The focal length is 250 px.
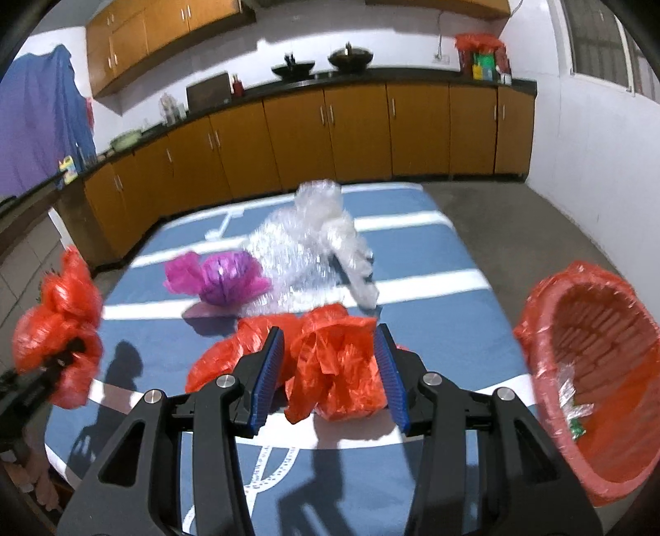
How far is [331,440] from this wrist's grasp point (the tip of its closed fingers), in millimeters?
81

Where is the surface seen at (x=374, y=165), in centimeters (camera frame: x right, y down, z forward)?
(29.4, -68.0, 156.1)

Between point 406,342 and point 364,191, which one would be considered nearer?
point 406,342

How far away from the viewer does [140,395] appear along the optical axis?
17.6 cm

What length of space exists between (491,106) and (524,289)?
50.35 inches

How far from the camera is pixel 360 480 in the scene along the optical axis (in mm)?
118

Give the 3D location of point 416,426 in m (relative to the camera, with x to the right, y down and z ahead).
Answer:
(0.025, 0.047, 0.061)

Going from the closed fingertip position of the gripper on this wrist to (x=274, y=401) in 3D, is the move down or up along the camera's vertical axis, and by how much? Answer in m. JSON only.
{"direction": "down", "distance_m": 0.065}

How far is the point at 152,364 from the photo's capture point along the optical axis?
20.5 cm

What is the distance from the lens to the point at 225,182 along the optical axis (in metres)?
1.627

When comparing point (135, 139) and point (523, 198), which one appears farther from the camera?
point (135, 139)

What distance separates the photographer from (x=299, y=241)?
30.4cm

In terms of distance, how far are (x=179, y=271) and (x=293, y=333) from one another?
128mm

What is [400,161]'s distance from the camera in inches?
60.43

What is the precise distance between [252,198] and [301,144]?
558 millimetres

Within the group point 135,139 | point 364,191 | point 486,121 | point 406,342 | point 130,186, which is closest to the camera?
point 406,342

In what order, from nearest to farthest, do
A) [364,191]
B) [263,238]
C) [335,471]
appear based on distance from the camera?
1. [335,471]
2. [263,238]
3. [364,191]

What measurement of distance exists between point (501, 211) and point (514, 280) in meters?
0.628

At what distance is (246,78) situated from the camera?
156.3cm

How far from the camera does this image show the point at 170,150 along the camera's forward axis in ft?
4.689

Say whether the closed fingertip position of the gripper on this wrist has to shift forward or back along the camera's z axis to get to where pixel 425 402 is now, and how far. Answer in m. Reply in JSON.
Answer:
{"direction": "back", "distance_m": 0.061}

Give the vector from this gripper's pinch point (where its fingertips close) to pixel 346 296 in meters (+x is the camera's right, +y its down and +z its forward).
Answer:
(0.015, -0.009, 0.116)

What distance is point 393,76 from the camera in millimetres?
1171

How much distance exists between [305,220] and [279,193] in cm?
156.0

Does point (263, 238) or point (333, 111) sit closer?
point (263, 238)

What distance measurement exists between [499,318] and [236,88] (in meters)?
2.226

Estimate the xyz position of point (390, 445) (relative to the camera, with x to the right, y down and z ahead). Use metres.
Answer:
(0.039, 0.117, 0.134)
